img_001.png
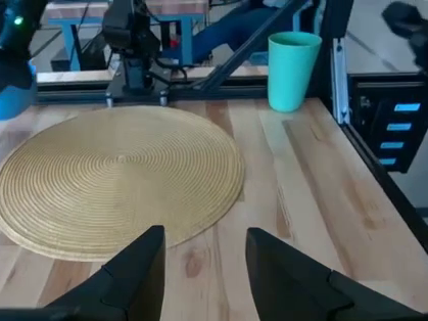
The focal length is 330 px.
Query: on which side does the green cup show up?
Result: right
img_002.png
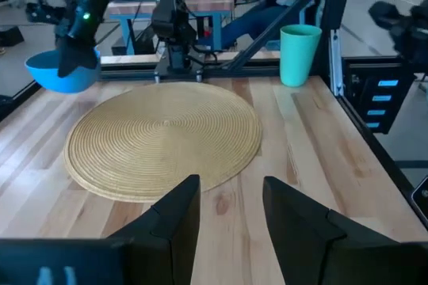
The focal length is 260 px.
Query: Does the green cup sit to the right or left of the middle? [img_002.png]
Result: right
